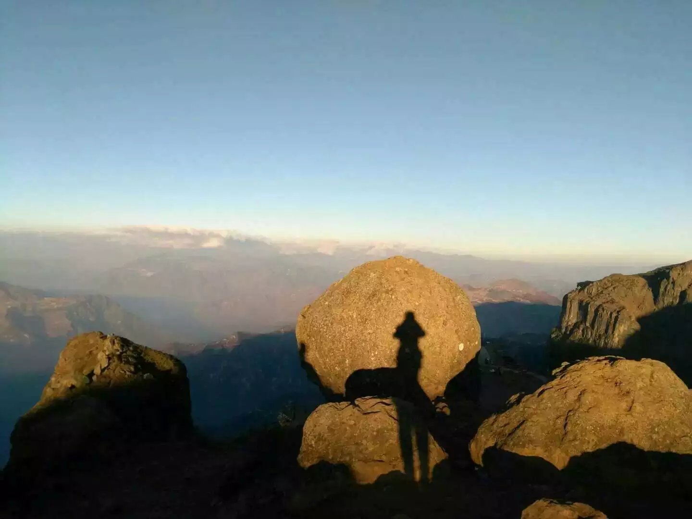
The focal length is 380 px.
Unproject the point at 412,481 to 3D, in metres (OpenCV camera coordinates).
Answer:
(1.77, 5.97, 10.27)

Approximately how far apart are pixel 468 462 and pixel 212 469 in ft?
29.0

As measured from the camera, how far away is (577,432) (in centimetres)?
1007

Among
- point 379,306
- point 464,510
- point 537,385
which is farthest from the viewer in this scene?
point 537,385

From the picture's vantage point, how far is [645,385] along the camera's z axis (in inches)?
424

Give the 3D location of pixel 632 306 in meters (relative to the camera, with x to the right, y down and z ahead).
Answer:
(23.37, 3.82, 31.20)

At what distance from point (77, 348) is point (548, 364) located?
118ft

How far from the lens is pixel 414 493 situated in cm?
986

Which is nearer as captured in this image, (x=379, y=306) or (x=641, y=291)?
(x=379, y=306)

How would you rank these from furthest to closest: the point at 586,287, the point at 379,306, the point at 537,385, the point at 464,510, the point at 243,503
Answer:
1. the point at 586,287
2. the point at 537,385
3. the point at 379,306
4. the point at 243,503
5. the point at 464,510

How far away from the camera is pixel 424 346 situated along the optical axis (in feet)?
57.3

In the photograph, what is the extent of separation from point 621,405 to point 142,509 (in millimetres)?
13920

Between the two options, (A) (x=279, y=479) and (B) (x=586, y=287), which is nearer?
(A) (x=279, y=479)

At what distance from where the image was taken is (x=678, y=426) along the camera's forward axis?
32.5 feet

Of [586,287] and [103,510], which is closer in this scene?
[103,510]

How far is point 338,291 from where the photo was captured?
1895 centimetres

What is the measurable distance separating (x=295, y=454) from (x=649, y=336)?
2936cm

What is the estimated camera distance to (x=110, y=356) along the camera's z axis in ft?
54.9

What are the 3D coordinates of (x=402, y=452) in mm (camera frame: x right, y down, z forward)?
(1601, 5484, 10852)

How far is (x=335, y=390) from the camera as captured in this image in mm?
17953

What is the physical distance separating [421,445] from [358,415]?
6.49 ft

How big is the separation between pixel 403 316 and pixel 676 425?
9.74 metres

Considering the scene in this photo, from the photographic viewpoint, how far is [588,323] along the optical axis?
1242 inches
